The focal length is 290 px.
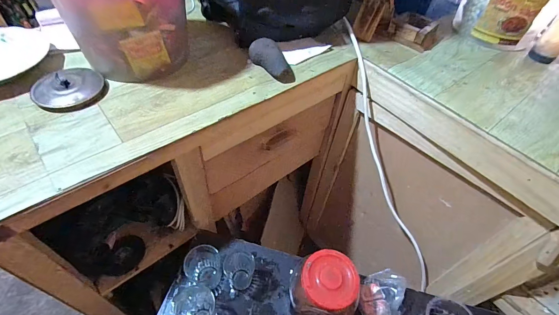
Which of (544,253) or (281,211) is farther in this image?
(281,211)

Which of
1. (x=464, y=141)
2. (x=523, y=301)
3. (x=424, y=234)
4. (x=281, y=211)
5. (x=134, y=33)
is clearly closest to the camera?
(x=134, y=33)

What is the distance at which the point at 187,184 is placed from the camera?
1.956 ft

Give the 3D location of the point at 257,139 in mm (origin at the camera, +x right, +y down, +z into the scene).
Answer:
(-50, -41, 664)

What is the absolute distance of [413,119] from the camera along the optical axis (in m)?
0.682

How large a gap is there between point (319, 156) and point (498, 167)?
1.702 ft

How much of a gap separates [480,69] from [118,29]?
0.824 meters

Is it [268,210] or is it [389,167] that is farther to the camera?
[268,210]

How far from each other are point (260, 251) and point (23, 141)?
0.497m

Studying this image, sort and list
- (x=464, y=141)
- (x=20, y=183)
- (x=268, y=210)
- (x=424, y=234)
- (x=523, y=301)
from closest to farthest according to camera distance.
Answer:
(x=20, y=183) → (x=464, y=141) → (x=523, y=301) → (x=424, y=234) → (x=268, y=210)

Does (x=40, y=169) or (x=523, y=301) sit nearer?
(x=40, y=169)

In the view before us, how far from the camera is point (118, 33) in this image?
53.2 centimetres

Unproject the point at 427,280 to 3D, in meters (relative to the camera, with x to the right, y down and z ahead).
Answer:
(0.441, 0.366, 0.861)

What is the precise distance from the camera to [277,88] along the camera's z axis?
2.007ft

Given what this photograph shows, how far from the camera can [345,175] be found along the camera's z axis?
0.987m

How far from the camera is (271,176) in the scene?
0.894 meters

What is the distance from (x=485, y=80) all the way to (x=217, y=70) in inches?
25.18

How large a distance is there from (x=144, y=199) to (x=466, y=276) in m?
0.833

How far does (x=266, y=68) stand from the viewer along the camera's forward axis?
64.5 centimetres

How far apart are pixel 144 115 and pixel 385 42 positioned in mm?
634

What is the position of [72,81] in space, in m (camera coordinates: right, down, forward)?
(-0.396, -0.145, 0.554)

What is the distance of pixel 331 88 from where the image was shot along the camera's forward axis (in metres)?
0.738

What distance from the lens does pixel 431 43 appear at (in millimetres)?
784
